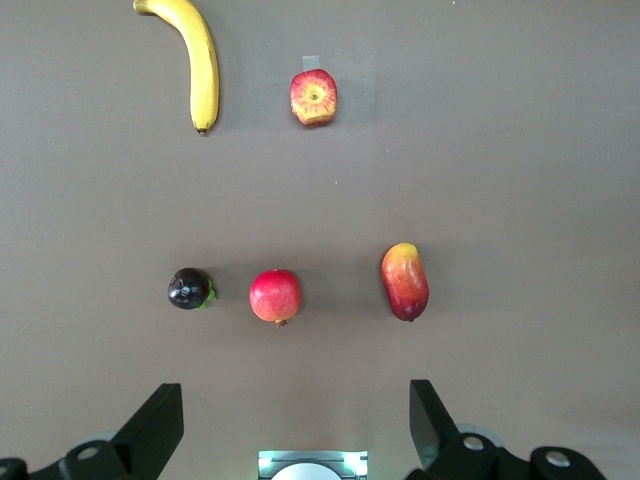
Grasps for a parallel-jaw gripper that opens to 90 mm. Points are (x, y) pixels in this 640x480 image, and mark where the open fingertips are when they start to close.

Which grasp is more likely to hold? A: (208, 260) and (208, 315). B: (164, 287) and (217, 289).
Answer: B

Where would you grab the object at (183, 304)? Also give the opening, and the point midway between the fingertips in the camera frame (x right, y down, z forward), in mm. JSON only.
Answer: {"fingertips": [[170, 269], [210, 305]], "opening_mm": 78, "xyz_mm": [-196, 64, 573]}

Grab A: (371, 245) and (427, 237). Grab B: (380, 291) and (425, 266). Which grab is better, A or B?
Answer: B

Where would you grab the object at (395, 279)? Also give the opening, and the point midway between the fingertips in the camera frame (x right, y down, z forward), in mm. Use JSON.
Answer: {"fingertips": [[378, 289], [430, 274]], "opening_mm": 82, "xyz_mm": [124, 58, 595]}

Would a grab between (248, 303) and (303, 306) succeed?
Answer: Yes

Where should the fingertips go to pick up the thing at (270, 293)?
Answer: [[246, 286], [304, 303]]

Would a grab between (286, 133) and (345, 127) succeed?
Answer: No

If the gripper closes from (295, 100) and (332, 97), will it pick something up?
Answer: No

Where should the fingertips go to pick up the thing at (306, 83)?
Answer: [[284, 101], [343, 97]]

